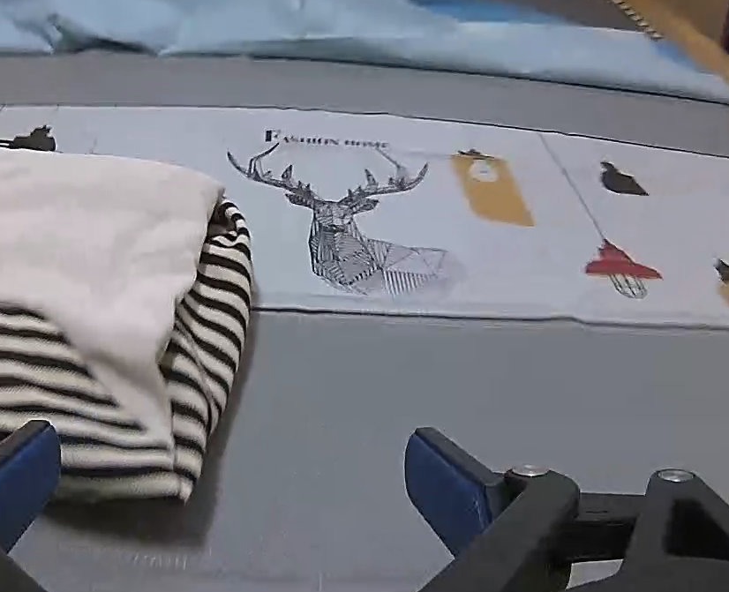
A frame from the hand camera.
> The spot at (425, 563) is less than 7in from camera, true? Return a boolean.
False
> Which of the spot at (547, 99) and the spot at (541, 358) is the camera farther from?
The spot at (547, 99).
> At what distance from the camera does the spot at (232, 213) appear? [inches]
17.5in.
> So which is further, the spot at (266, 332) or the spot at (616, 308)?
The spot at (616, 308).
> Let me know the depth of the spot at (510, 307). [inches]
19.4in.
